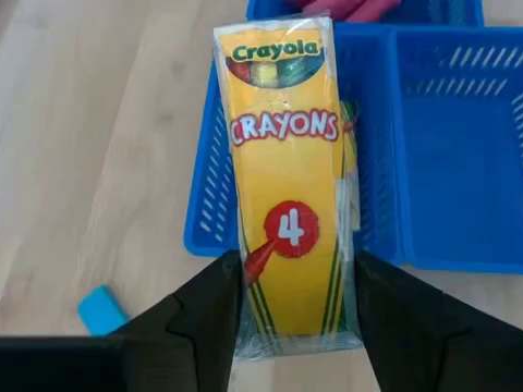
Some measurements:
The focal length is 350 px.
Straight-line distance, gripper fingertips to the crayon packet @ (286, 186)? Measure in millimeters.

28 mm

